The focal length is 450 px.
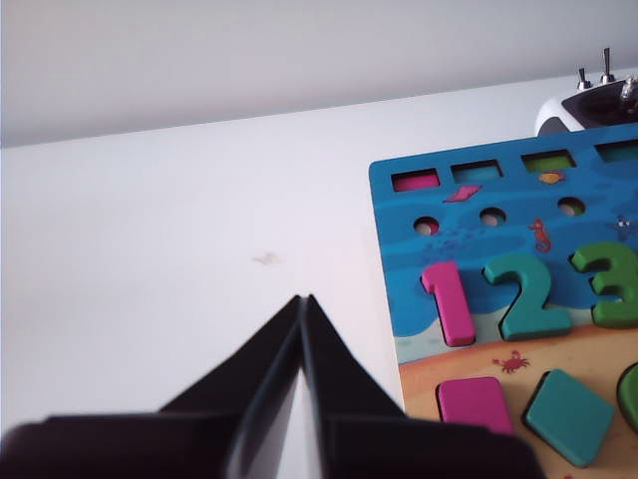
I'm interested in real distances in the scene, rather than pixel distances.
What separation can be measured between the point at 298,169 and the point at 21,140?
39.6 centimetres

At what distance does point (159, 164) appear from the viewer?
20.04 inches

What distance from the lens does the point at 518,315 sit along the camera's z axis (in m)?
0.226

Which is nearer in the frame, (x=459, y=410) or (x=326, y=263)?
(x=459, y=410)

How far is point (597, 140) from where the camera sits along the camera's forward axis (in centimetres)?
30.0

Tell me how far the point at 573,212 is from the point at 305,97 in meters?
0.376

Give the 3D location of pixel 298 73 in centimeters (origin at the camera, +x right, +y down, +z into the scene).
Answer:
(-3.5, -20.2, 54.9)

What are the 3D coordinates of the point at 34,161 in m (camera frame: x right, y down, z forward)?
(-0.361, -0.098, 0.560)

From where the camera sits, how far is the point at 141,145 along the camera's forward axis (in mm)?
556

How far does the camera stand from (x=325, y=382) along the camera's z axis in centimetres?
7.5

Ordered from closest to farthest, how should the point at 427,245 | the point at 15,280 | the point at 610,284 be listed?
the point at 610,284, the point at 427,245, the point at 15,280

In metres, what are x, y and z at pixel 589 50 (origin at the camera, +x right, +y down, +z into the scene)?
(0.311, -0.226, 0.539)

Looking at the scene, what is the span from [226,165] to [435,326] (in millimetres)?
324

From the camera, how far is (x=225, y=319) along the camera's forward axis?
0.316 meters

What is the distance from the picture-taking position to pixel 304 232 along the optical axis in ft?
1.240

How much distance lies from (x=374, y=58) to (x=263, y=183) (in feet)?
0.721

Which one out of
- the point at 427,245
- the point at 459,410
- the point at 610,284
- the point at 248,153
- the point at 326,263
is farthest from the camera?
the point at 248,153

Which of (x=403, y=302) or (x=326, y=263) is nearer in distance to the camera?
(x=403, y=302)

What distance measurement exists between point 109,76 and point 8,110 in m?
0.143

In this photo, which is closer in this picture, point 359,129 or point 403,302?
point 403,302

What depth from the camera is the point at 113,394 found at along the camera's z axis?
28.4 centimetres

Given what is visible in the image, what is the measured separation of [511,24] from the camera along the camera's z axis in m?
0.521

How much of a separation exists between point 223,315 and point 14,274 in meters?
0.204
